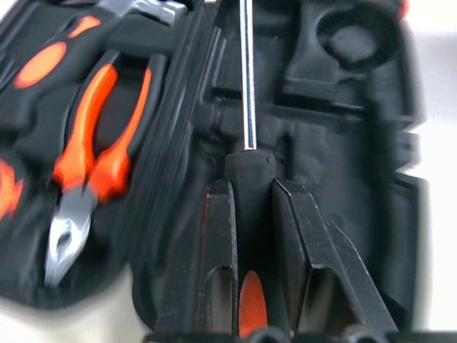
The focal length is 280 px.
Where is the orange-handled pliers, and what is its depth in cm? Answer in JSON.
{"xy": [89, 181], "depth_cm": 14.8}
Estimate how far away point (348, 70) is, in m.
0.188
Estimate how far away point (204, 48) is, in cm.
18.3
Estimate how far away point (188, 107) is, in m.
0.167
